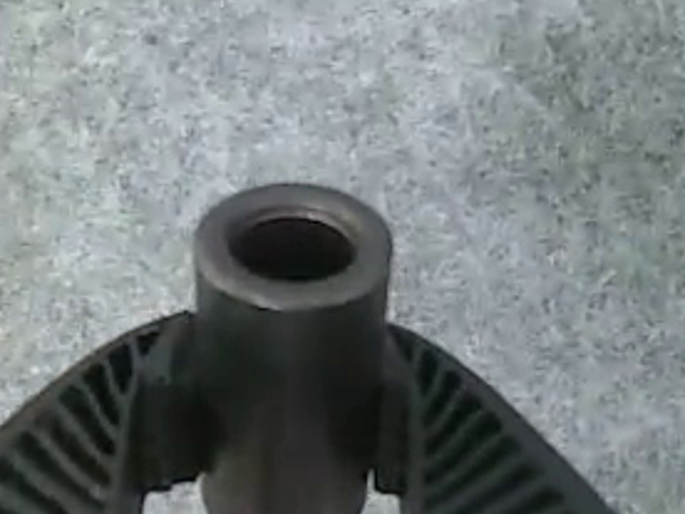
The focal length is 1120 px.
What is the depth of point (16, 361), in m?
0.222
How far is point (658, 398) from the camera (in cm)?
19.7
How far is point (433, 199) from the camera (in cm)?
21.1
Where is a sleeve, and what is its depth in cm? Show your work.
Pixel: (291, 393)
Edges: (192, 366), (385, 370)
Apparent size = sqrt((385 - 192)^2 + (370 - 366)^2) = 193 px
True size: about 2.0 cm
Depth = focal length * true size / apparent size = 1120 * 2.0 / 193 = 11.6 cm
